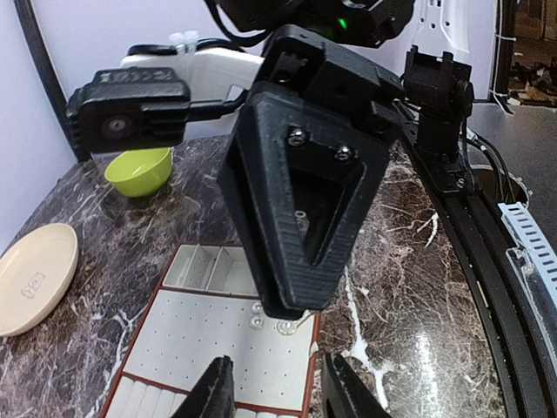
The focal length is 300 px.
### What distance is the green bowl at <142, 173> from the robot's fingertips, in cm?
36.3 cm

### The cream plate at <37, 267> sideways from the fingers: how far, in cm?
left: 34.6 cm

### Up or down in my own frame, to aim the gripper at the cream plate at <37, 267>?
down

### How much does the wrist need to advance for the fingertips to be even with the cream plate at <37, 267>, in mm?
212 mm

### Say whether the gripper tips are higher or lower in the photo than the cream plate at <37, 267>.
lower

